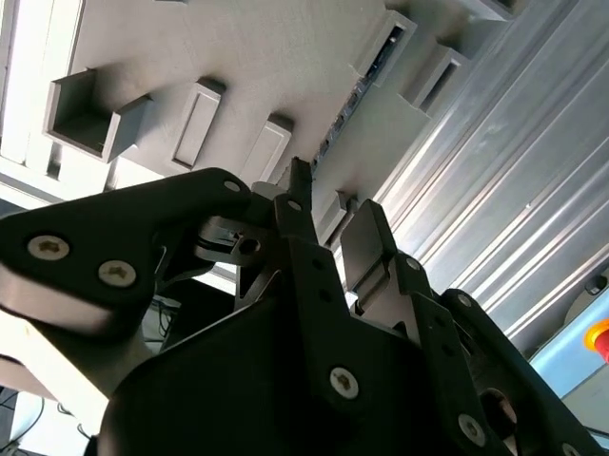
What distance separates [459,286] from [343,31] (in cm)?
21.9

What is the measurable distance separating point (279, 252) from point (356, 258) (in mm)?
51

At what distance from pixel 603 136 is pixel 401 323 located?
243 millimetres

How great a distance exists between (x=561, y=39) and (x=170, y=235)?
0.25 metres

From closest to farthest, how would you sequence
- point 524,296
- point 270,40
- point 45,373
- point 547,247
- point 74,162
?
point 45,373 → point 270,40 → point 74,162 → point 547,247 → point 524,296

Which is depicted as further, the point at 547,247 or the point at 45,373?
the point at 547,247

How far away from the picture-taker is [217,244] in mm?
106

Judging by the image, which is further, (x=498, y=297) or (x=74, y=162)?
(x=498, y=297)

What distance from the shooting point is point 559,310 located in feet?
1.06

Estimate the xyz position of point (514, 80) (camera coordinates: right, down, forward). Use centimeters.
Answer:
(13.0, -8.9, 22.9)

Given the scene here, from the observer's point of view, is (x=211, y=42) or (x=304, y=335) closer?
(x=304, y=335)

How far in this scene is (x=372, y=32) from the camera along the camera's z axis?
0.694 feet

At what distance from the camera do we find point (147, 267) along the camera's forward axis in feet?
0.24

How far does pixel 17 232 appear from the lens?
0.216 feet

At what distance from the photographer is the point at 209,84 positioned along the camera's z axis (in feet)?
0.74

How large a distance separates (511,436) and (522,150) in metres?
0.22

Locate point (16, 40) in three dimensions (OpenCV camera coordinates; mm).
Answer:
(-172, -111, 224)

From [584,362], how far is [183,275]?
341mm

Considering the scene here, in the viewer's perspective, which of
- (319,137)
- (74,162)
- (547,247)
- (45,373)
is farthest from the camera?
(547,247)

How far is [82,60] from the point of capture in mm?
224

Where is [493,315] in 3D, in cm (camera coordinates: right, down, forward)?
(16.7, 8.0, 33.0)

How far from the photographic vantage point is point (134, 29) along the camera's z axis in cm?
21.4

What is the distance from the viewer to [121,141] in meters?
0.22
